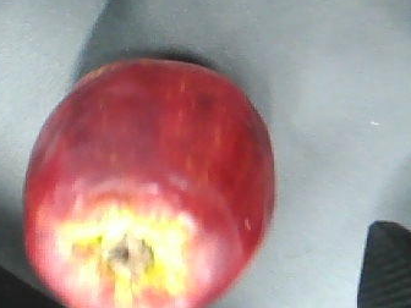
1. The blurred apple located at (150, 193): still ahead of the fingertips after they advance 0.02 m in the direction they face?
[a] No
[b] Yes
[b]
